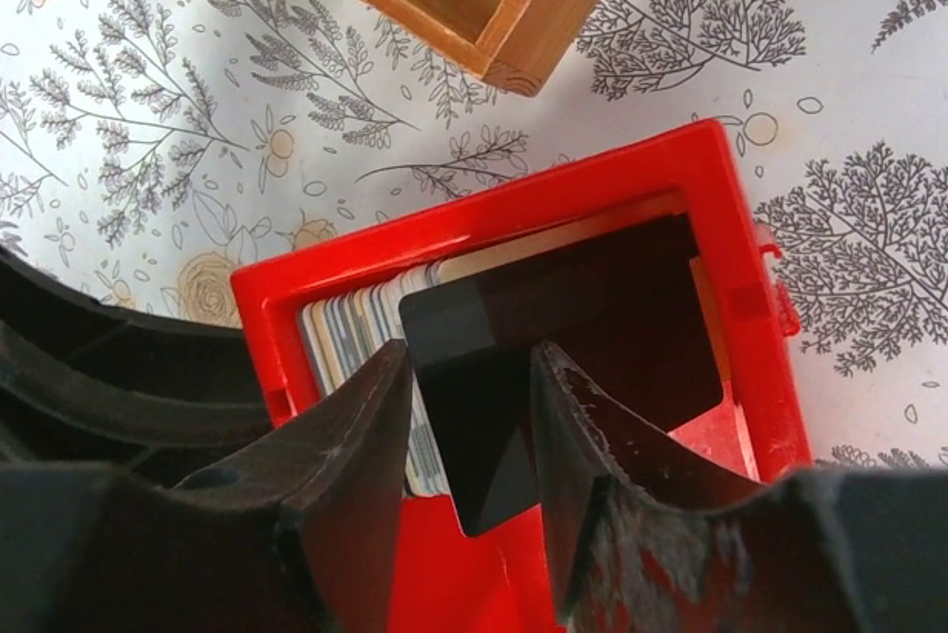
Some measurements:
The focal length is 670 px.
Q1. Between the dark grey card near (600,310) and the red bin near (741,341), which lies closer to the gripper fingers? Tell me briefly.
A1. The dark grey card is nearest.

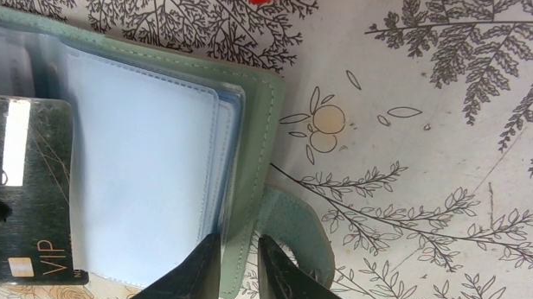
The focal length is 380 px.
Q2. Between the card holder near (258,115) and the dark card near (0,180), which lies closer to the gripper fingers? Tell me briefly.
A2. The card holder is nearest.

